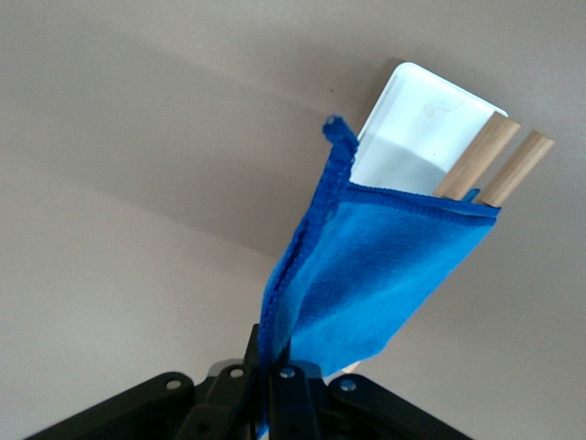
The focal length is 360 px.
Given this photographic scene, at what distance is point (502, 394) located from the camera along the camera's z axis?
1.536ft

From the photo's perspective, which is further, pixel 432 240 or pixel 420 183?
pixel 420 183

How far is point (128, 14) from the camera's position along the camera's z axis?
0.293 meters

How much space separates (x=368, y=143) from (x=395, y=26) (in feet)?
0.305

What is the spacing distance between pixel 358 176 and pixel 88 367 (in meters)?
0.447

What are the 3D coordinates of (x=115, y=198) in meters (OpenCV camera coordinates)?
(-0.181, -0.022, 0.371)

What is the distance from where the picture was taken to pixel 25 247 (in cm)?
40.6

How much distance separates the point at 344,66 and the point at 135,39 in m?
0.175

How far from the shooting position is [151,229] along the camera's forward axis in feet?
1.265

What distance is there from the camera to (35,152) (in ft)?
1.157

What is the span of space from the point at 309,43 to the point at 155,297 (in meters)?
0.324

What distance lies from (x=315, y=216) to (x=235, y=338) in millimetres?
386

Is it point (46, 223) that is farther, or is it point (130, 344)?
point (130, 344)

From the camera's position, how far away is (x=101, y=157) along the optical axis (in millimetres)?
351

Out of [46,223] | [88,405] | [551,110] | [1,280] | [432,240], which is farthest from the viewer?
[88,405]

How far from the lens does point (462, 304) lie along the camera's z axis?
15.93 inches

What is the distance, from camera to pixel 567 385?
45.3 cm

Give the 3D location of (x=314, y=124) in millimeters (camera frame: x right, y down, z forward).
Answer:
(19, -85, 324)

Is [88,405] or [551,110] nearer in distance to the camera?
[551,110]

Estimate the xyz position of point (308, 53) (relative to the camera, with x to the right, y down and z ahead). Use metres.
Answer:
(0.012, -0.137, 0.298)

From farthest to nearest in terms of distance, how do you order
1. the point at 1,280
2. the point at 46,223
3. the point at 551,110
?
the point at 1,280 → the point at 46,223 → the point at 551,110

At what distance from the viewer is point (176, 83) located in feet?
1.035

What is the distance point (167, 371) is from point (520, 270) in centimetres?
45.0
